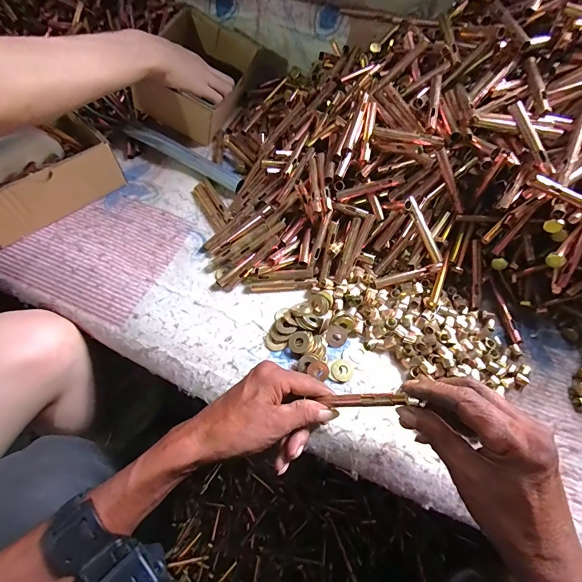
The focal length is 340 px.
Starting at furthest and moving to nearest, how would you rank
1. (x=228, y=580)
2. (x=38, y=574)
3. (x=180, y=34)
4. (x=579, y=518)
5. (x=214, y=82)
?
(x=228, y=580) → (x=180, y=34) → (x=214, y=82) → (x=579, y=518) → (x=38, y=574)

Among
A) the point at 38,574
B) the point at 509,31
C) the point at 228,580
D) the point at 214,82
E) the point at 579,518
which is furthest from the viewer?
the point at 228,580

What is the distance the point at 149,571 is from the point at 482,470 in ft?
0.834

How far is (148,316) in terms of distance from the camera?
15.66 inches

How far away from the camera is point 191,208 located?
0.479 metres

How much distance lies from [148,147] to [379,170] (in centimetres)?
36.0

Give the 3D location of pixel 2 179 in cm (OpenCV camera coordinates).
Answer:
(-36.0, -14.0, 42.1)

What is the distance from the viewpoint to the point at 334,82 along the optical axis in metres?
0.479

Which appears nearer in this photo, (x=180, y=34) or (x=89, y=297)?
(x=89, y=297)

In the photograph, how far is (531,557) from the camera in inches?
8.31

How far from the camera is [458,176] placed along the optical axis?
401mm

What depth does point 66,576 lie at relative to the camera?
0.827 feet

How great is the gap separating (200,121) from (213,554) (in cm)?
76.4

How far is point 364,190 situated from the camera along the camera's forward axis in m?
0.415

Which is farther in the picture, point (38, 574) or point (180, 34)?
point (180, 34)

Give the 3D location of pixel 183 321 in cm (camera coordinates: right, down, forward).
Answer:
(-12.8, 3.6, 40.1)

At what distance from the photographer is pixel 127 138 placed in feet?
1.726

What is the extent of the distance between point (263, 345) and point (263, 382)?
0.321 ft

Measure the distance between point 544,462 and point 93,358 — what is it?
86.1 cm

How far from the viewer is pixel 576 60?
0.380m

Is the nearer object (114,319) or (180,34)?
(114,319)

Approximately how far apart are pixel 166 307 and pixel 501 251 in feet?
1.350

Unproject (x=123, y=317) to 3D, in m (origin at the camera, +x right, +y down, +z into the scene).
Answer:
(-0.198, 0.031, 0.397)
